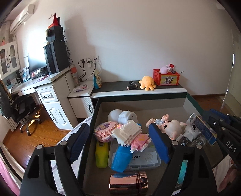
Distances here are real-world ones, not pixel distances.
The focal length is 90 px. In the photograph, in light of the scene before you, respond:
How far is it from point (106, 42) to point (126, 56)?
0.32m

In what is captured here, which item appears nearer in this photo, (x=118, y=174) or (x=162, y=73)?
(x=118, y=174)

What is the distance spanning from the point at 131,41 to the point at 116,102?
3.491 ft

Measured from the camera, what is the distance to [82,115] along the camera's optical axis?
1149mm

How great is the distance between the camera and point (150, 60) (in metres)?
1.13

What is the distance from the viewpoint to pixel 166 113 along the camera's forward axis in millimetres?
253

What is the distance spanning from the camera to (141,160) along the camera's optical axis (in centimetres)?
12.4

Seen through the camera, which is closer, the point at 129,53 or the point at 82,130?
the point at 82,130

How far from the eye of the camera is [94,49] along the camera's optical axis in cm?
105.6

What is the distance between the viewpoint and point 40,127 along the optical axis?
112.7cm

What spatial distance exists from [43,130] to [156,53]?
2.07 metres

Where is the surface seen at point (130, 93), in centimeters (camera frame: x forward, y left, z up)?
(98.6, -13.7, 6.7)

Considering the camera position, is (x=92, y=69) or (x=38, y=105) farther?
(x=38, y=105)

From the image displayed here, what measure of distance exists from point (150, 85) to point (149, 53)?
45.8 centimetres

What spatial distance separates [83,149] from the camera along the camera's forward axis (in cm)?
12.9

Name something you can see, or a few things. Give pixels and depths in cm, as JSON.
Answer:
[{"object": "box", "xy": [96, 108], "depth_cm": 22.3}]

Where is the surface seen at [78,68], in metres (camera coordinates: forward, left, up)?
(1.169, 0.553, 0.427)

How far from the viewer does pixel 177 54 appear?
1.05 metres
